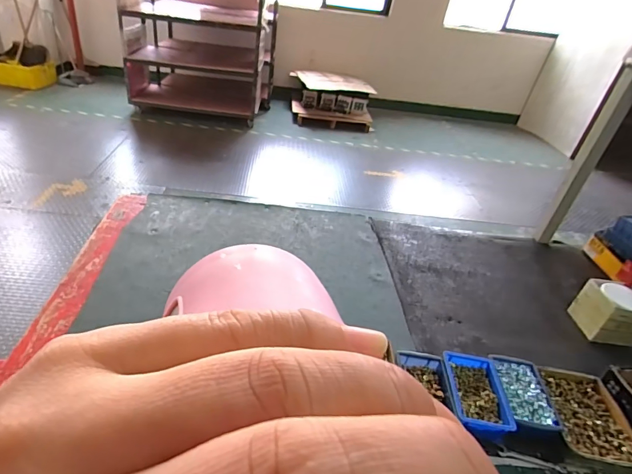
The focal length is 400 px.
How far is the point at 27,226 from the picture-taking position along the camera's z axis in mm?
2196

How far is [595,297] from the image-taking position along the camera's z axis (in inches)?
39.52

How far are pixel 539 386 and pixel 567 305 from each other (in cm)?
38.6

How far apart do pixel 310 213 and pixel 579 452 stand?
85.2 cm

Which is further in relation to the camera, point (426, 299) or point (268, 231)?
point (268, 231)

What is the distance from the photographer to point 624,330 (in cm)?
97.8

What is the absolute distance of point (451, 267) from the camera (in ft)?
3.814

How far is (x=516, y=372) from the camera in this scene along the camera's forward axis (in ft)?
2.646

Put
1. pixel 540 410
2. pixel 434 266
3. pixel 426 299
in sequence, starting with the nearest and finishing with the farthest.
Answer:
pixel 540 410
pixel 426 299
pixel 434 266

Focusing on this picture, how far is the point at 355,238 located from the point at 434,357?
477 mm

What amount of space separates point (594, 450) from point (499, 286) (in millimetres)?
452

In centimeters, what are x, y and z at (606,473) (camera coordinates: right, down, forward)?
(49.6, 40.6, 72.7)

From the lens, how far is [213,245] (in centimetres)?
106.0

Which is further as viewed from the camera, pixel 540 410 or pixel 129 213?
pixel 129 213

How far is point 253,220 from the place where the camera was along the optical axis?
1.201 metres

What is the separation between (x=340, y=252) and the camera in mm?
1126

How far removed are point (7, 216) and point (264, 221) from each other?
1990 mm

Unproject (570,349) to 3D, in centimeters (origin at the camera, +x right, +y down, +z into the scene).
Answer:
(57.9, 25.8, 96.1)

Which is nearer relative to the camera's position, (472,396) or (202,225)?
(472,396)

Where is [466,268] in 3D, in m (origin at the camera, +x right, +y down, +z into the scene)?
(0.426, 0.090, 1.173)

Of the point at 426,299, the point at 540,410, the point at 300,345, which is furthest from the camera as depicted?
the point at 426,299

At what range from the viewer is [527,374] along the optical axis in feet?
2.650

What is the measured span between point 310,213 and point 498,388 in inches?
28.30
